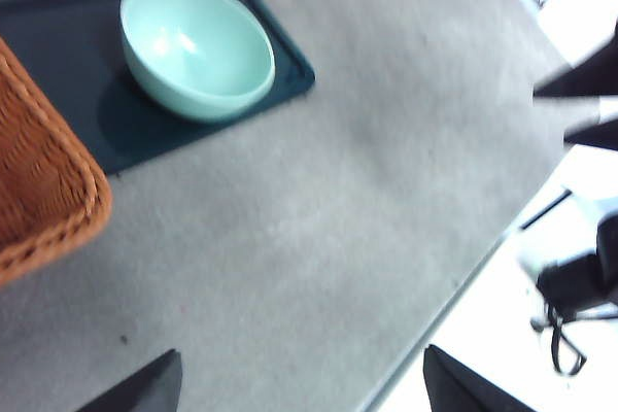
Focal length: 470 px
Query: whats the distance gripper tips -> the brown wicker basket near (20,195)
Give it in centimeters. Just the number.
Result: 25.9
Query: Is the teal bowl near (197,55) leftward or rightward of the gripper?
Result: left
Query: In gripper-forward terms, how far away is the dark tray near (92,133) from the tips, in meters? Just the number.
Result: 0.250
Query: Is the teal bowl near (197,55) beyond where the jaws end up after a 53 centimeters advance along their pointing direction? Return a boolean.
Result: false
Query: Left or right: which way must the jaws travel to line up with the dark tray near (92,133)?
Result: left
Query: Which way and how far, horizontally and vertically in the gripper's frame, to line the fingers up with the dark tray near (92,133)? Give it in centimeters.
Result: 15.8 to the left; 2.9 up
